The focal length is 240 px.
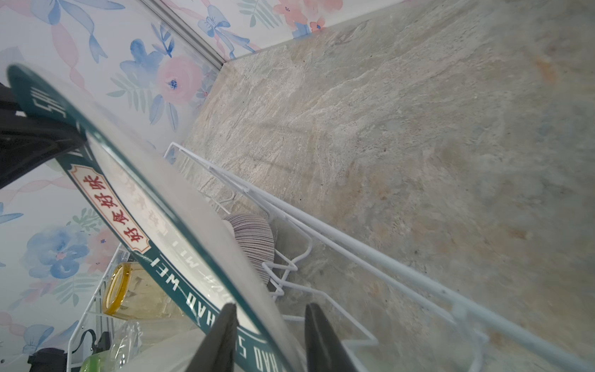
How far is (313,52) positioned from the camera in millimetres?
413

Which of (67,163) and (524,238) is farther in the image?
(524,238)

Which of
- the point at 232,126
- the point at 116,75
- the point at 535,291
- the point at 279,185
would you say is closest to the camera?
the point at 535,291

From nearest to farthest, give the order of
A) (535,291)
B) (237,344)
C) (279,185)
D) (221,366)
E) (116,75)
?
(221,366) → (237,344) → (535,291) → (279,185) → (116,75)

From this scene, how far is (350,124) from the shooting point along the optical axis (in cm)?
30.3

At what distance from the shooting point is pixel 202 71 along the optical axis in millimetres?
727

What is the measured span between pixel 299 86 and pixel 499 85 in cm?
26.0

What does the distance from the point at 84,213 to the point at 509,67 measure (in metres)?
0.874

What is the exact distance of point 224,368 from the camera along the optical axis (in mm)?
71

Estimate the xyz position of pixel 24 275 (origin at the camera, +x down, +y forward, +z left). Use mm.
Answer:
(220, 539, 709)

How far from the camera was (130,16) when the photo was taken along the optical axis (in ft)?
1.890

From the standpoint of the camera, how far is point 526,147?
0.631ft

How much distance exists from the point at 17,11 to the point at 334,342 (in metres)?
0.826

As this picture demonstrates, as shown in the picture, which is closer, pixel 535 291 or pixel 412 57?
pixel 535 291

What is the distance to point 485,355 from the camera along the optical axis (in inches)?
6.50

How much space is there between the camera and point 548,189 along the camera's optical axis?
0.178 meters

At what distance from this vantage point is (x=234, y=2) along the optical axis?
48.8 cm

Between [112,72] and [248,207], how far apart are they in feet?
1.852

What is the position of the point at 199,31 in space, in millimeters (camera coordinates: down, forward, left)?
(-419, 651, 285)

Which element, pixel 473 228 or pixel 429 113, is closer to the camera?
pixel 473 228

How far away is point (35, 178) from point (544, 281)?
2.858 feet

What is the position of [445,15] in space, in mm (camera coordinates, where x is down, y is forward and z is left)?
(-174, 276, -159)

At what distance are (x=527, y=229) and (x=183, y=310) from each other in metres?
0.239
